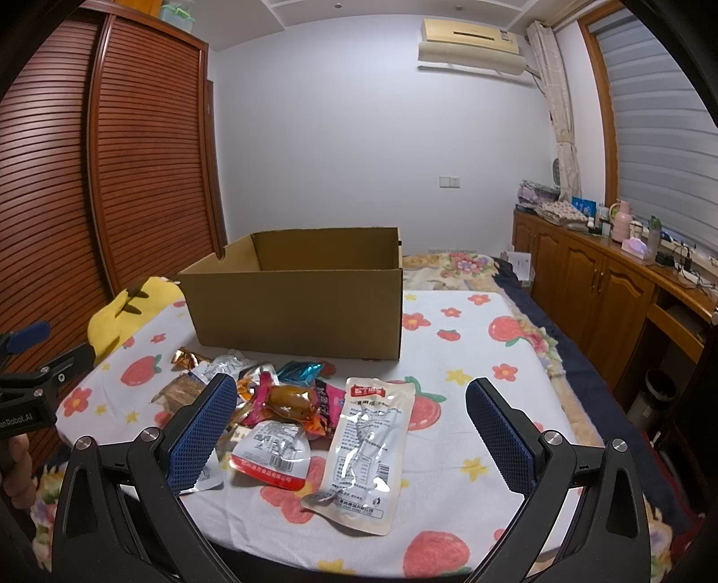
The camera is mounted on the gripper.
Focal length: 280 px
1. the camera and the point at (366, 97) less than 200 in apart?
yes
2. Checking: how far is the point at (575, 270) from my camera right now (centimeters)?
119.4 cm
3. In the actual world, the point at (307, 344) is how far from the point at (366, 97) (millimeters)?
2119 mm
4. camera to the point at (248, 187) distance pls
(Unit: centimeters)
213.2 cm
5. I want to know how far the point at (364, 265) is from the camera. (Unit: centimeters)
52.5 cm
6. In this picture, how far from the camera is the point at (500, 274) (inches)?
49.9 in
